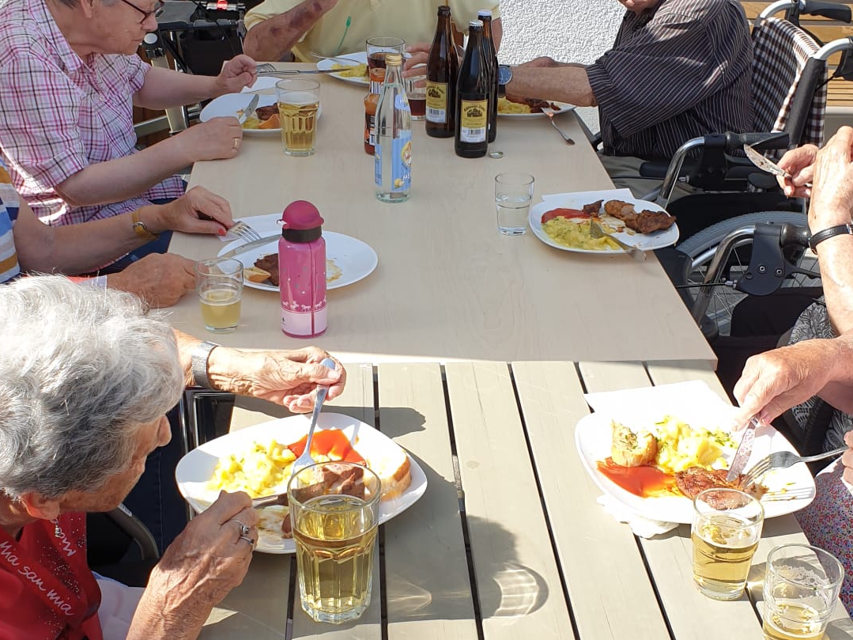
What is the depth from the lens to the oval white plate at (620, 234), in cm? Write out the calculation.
Opposite edges: (530, 229), (677, 226)
Real span across the view ≈ 34.7 cm
Span in the image = √((677 − 530)² + (229 − 226)²) = 147 px
Focal length ≈ 1160 px
Distance = focal length × real span ÷ span in the image = 1160 × 34.7 ÷ 147 = 273.8 cm
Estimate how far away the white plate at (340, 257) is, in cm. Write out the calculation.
Opposite edges: (219, 254), (372, 249)
Real span across the view ≈ 32.8 cm
Span in the image = √((372 − 219)² + (254 − 249)²) = 153 px
Distance = focal length × real span ÷ span in the image = 1160 × 32.8 ÷ 153 = 248.7 cm
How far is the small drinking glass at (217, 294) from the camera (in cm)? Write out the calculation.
Opposite edges: (220, 258), (220, 330)
Real span across the view ≈ 13.4 cm
Span in the image = 330 − 258 = 72 px
Distance = focal length × real span ÷ span in the image = 1160 × 13.4 ÷ 72 = 215.9 cm
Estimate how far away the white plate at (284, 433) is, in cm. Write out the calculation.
Opposite edges: (195, 512), (398, 445)
Real span across the view ≈ 32.0 cm
Span in the image = √((398 − 195)² + (512 − 445)²) = 214 px
Distance = focal length × real span ÷ span in the image = 1160 × 32.0 ÷ 214 = 173.5 cm
